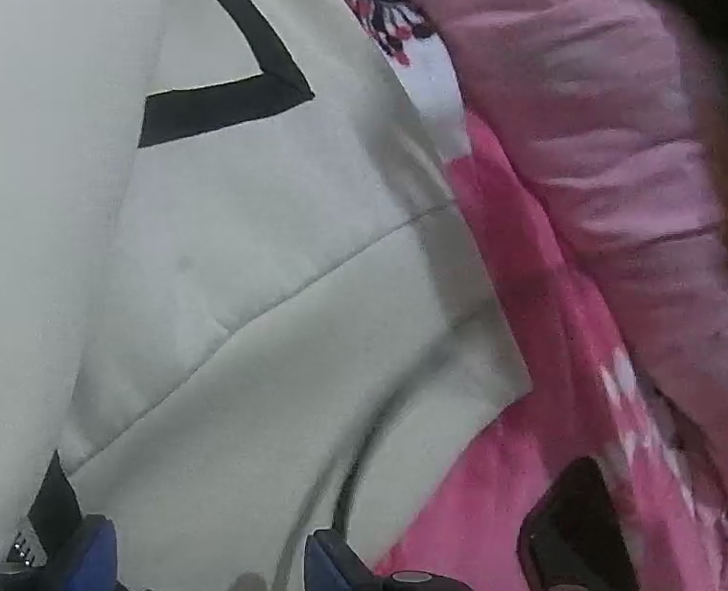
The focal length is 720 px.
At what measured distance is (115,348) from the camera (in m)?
0.156

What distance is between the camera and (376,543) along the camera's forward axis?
203mm

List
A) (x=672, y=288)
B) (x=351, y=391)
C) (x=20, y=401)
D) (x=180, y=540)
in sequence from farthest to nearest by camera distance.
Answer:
1. (x=672, y=288)
2. (x=351, y=391)
3. (x=180, y=540)
4. (x=20, y=401)

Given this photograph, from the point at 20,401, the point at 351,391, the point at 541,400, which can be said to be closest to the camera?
the point at 20,401

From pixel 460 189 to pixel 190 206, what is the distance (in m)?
0.168

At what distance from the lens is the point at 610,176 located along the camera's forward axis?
373 mm

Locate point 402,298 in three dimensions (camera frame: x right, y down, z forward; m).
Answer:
(0.013, 0.001, 0.240)

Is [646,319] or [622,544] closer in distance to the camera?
[622,544]

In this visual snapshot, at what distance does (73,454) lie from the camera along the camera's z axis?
0.142 meters

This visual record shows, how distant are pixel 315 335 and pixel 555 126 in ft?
0.743

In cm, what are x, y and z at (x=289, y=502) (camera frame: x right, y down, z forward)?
(-1.9, 5.5, 18.4)

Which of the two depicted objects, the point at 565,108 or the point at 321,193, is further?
the point at 565,108

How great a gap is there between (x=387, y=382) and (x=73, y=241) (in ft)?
0.379

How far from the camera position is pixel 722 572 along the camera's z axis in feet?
1.472

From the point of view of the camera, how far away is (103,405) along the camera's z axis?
15.0cm

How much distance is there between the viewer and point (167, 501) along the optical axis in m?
0.157

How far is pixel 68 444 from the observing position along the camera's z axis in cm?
14.1

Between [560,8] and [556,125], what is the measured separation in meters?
0.064

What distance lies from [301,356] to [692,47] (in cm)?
28.6

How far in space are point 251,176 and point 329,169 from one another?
3.5cm

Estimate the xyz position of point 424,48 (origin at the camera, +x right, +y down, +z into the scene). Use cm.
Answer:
(3.5, -12.9, 36.1)

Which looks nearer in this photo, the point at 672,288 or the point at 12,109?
the point at 12,109

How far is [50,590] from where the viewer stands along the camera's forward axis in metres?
0.091
